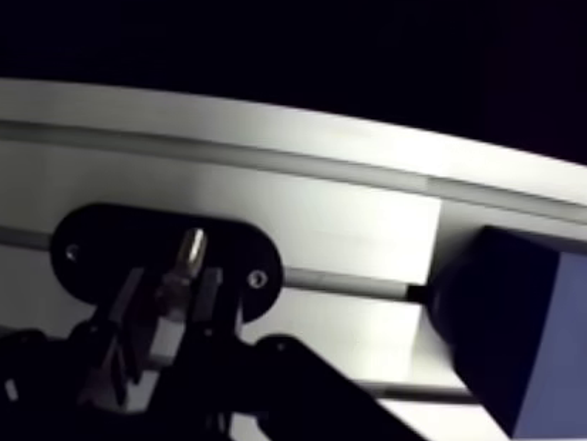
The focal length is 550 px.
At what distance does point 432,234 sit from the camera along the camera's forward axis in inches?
9.61

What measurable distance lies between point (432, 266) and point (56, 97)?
0.189 metres

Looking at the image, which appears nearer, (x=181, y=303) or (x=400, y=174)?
(x=181, y=303)

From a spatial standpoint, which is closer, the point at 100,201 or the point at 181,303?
the point at 181,303

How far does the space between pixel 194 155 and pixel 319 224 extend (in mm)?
63

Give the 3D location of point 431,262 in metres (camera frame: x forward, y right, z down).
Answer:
(0.246, 0.064, 0.019)

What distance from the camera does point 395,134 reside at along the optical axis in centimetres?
23.7

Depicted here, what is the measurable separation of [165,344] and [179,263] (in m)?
0.075

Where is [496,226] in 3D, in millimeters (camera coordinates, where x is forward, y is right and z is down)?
(245, 96, 3)

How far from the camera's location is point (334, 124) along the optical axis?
23.5cm

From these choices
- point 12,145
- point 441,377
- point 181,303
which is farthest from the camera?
point 441,377

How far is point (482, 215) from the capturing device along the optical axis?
0.245 meters

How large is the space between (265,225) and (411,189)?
69 mm

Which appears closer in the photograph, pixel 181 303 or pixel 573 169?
pixel 181 303

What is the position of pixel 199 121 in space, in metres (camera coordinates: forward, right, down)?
(0.231, -0.040, -0.043)

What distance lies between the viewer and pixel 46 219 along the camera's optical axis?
23.2cm

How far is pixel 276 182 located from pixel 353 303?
0.213 feet

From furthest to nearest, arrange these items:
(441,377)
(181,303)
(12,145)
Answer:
(441,377) > (12,145) > (181,303)

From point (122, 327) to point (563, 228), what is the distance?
8.40 inches

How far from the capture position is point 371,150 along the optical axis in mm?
237

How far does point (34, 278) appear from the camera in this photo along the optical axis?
9.28 inches

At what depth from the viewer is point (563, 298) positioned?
17.8 cm

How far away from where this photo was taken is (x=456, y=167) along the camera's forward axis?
240mm
